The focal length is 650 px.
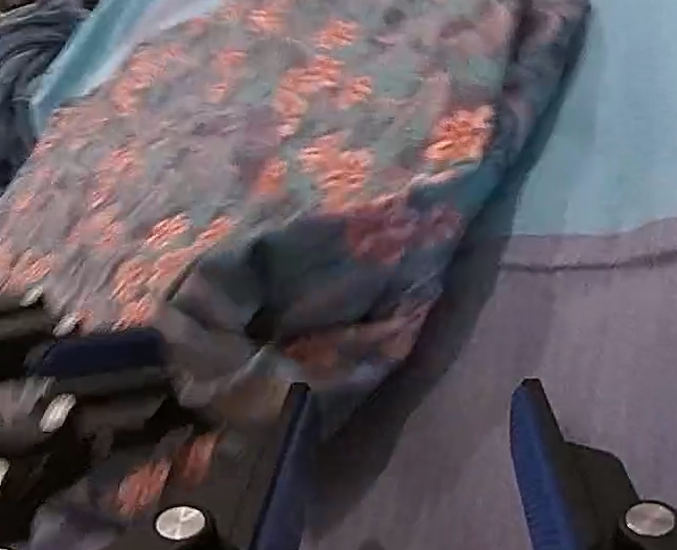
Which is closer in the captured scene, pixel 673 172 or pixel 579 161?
pixel 673 172

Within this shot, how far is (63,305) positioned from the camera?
0.890ft

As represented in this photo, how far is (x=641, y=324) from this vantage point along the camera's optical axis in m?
0.12

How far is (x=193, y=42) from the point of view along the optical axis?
385 millimetres

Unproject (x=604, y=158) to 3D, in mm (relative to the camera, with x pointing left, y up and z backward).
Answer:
(-70, 30, -157)

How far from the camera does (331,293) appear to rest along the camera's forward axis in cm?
15.3

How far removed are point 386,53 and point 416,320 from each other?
0.11m

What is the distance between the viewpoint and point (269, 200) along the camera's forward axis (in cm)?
21.0

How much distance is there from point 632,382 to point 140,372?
11.9 centimetres

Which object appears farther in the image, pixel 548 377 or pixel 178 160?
pixel 178 160

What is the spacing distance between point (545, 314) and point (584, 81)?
80mm

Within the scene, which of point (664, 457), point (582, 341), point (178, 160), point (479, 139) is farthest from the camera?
point (178, 160)

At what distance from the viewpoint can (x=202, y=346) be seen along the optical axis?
0.15 metres

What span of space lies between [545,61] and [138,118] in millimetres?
270

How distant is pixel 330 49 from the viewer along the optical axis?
0.26m

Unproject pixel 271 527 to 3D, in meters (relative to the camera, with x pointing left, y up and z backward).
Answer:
(0.010, -0.035, -0.084)

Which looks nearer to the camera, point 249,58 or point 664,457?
point 664,457

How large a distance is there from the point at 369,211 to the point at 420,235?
0.01m

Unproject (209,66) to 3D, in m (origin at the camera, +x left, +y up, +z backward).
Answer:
(0.074, 0.115, -0.341)

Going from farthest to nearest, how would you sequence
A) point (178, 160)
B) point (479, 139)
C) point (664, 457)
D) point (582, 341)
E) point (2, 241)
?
point (2, 241) → point (178, 160) → point (479, 139) → point (582, 341) → point (664, 457)

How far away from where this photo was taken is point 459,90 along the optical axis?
17.3 cm

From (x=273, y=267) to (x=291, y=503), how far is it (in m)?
0.07

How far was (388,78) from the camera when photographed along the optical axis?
8.19 inches
